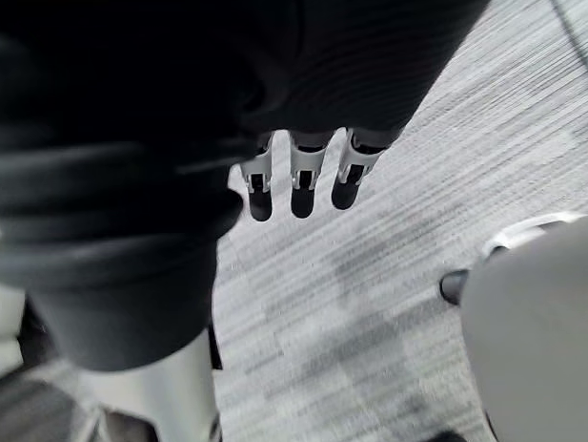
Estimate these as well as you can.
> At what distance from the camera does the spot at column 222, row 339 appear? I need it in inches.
24.5 in
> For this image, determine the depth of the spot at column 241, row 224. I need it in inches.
25.5 in
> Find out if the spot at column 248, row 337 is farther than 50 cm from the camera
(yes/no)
Yes
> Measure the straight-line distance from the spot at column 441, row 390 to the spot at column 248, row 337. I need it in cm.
36.7 cm
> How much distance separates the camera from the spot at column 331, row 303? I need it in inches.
21.8 in
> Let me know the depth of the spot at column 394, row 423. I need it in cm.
49.1 cm
